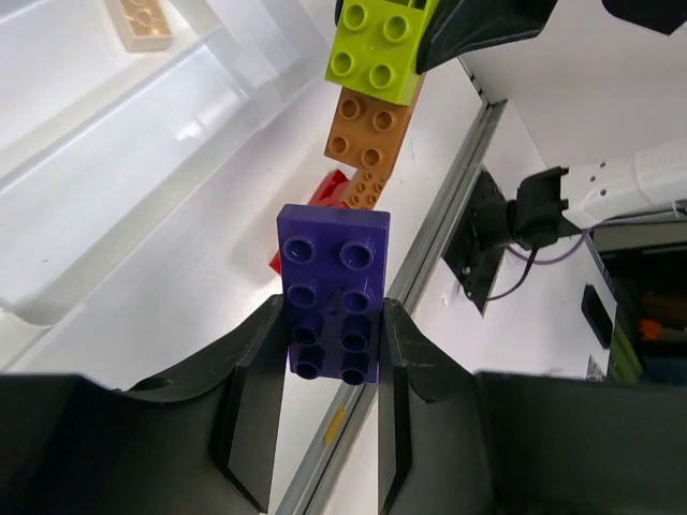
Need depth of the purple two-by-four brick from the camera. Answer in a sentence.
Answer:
It's roughly 0.130 meters from the lens.
